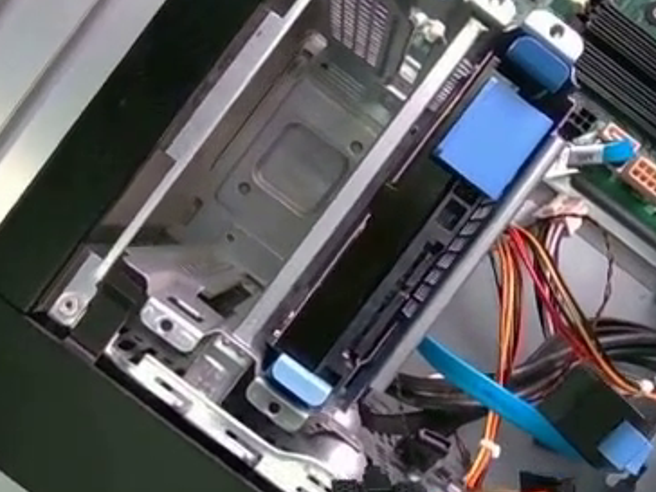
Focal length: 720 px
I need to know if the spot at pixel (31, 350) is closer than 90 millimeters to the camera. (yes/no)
No.
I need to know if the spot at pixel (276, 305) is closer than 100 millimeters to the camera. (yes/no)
No.
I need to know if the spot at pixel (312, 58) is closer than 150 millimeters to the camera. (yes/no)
No.
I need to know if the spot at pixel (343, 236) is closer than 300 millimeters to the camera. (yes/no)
Yes.
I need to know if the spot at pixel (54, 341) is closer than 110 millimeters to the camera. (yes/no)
No.
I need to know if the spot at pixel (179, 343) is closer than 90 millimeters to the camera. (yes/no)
No.
